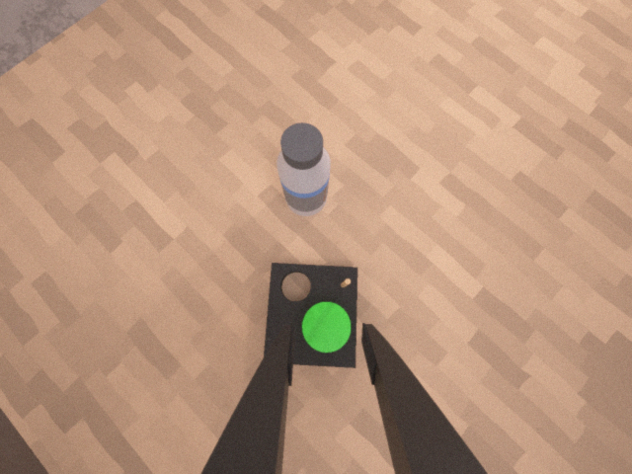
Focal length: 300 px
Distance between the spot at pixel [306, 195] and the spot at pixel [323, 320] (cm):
11
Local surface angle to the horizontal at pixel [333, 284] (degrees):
0
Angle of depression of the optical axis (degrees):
77
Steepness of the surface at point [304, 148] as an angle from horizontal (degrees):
0
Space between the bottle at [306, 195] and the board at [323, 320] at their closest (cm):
5
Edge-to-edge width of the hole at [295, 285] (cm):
3
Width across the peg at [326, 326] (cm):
4
